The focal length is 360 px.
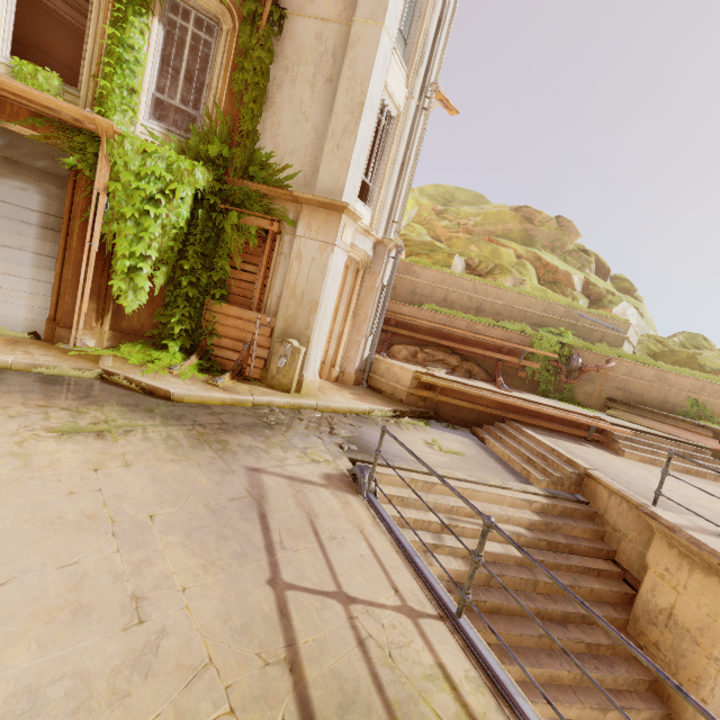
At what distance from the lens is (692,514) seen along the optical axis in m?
6.16

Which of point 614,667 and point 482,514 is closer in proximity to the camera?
point 482,514

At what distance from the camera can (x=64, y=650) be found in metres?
2.19

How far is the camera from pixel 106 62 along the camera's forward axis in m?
7.05

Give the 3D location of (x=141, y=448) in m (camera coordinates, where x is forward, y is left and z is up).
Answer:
(4.73, 2.88, -1.16)

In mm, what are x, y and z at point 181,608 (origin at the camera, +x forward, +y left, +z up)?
(2662, 1319, -1834)

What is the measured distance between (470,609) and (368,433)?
360cm

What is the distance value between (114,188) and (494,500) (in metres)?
9.65

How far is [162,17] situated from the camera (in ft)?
24.8

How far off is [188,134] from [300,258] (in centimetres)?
875

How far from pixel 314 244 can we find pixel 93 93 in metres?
5.08

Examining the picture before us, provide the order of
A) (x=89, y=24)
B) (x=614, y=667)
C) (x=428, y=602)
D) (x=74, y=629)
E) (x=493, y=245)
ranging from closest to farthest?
(x=74, y=629) → (x=428, y=602) → (x=614, y=667) → (x=89, y=24) → (x=493, y=245)

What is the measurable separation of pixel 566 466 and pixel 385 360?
18.0 feet

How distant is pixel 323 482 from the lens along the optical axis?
5086mm

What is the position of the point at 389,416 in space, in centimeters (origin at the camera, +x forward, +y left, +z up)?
(952, -79, -150)

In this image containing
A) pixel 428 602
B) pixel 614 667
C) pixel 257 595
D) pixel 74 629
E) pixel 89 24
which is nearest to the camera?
pixel 74 629

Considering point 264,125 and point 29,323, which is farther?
point 264,125

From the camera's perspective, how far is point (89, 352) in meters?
7.55

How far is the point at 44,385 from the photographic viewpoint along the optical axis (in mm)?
5895

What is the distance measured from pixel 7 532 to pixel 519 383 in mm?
13073

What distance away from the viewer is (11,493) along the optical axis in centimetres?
336

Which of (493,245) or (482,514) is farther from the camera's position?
(493,245)

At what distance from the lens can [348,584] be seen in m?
3.31
